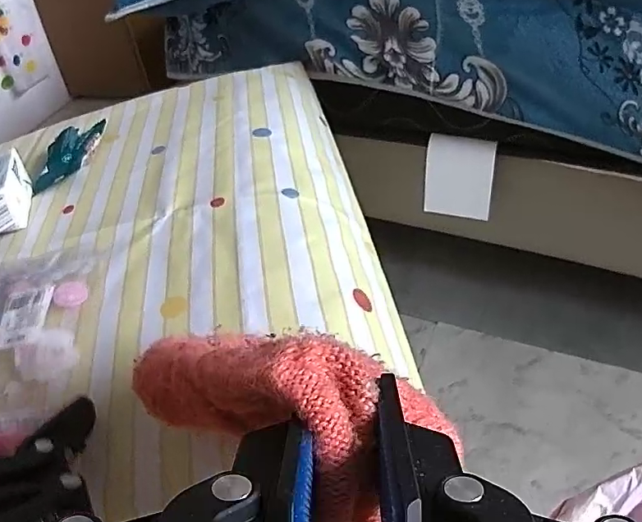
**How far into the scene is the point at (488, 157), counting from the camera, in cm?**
about 53.1cm

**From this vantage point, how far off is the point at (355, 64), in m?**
about 0.513m

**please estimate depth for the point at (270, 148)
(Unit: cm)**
about 35.2cm

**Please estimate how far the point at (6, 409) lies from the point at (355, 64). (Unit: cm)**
about 45.8cm

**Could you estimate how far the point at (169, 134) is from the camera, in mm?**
about 383mm

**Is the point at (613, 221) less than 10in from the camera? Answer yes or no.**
no

